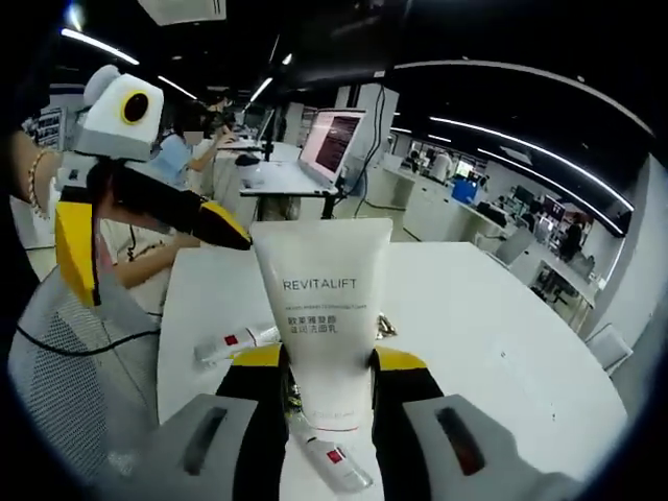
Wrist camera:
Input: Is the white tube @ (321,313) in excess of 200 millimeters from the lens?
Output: no
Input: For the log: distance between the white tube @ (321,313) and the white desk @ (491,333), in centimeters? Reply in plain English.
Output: Going straight from the white tube @ (321,313) to the white desk @ (491,333) covers 51.6 centimeters.
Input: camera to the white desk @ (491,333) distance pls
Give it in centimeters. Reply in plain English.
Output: Along the camera's viewing axis, the white desk @ (491,333) is 39.5 centimeters out.
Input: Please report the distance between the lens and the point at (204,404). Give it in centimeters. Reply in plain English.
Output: The point at (204,404) is at a depth of 5.0 centimeters.
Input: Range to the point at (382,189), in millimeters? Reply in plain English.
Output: The range from the camera to the point at (382,189) is 3628 millimeters.
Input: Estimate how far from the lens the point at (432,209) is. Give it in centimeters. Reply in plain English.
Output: The depth of the point at (432,209) is 252.1 centimeters.
